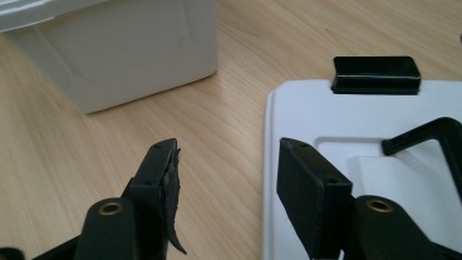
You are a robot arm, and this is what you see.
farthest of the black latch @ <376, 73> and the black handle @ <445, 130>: The black latch.
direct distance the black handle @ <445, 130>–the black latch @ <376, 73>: 7.8 centimetres.
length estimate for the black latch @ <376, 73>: 6.6 centimetres.
